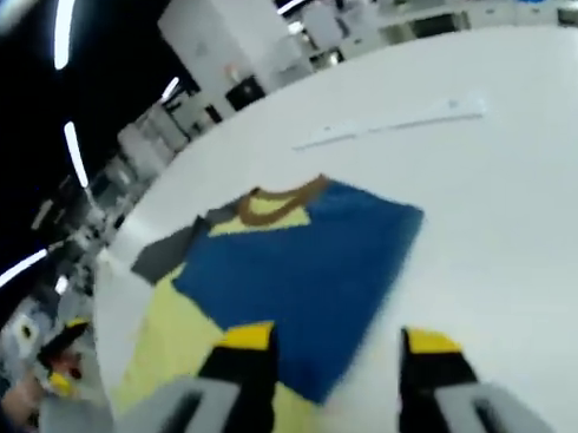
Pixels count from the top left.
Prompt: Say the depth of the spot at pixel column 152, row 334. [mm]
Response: 281

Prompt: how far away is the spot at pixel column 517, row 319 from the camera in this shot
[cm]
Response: 8.1

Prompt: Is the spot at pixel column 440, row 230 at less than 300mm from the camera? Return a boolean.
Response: True

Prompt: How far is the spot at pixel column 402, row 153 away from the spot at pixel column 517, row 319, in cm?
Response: 19.8

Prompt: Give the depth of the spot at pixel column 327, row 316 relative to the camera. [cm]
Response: 15.3

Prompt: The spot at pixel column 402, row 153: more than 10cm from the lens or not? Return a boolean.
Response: True

